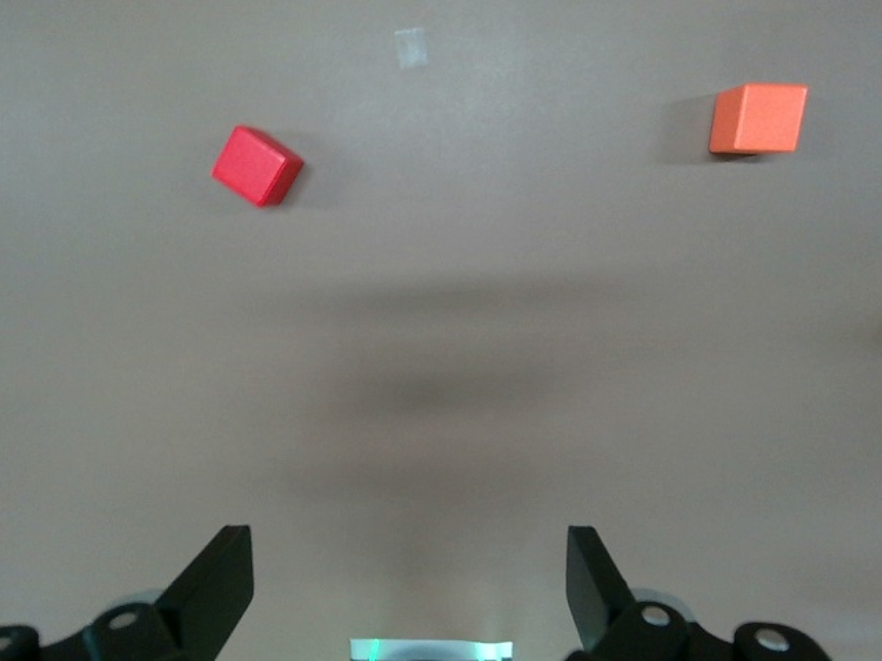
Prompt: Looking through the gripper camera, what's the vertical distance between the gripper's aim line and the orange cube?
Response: up: 211 millimeters

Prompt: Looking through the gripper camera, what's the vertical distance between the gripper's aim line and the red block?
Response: up: 176 millimeters

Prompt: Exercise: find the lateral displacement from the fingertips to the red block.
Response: left: 141 millimeters

